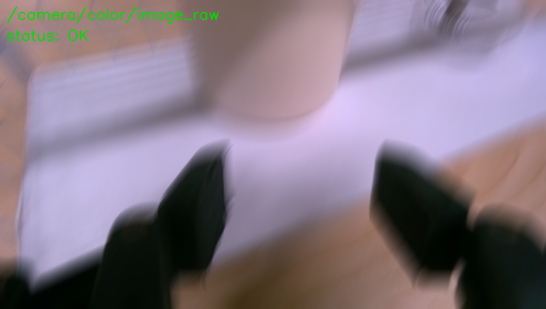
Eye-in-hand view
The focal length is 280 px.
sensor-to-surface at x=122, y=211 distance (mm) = 127
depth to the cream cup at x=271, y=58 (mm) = 118
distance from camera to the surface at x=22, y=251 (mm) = 116
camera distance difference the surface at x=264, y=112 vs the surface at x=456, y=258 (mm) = 75
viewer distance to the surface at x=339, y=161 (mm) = 146
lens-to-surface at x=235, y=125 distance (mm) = 157
